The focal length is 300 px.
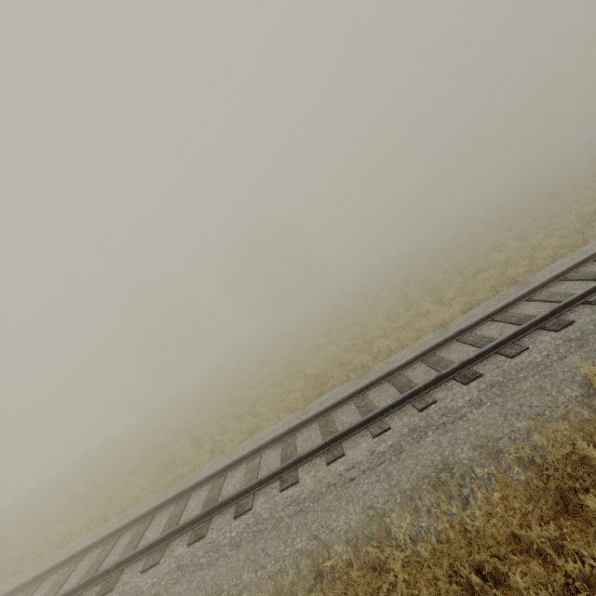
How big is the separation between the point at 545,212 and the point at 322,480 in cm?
1963

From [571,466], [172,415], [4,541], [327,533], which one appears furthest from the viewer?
[172,415]

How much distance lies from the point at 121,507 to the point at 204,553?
7.33m

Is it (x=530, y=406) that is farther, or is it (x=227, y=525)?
(x=227, y=525)

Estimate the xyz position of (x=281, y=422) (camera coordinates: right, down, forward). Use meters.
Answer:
(-0.53, 4.05, 9.72)

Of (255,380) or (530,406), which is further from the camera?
(255,380)

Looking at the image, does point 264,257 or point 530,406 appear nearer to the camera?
point 530,406

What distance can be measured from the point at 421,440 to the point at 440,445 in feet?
1.29

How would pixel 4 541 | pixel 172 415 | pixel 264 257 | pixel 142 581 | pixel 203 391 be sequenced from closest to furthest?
pixel 142 581 < pixel 4 541 < pixel 172 415 < pixel 203 391 < pixel 264 257

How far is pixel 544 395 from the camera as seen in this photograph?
495 cm

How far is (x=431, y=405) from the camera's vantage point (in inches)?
237

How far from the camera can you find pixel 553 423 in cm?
448

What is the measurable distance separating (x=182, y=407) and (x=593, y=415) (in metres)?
22.1

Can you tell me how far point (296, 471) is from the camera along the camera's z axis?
631 cm

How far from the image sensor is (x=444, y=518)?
14.0 ft

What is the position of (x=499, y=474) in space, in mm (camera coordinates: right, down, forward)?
(2936, 2570, 4340)

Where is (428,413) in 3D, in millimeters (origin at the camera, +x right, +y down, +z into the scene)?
(2578, 2266, 5871)

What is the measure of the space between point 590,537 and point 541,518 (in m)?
0.61

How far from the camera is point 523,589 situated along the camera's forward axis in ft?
10.9

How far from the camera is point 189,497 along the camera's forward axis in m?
7.84
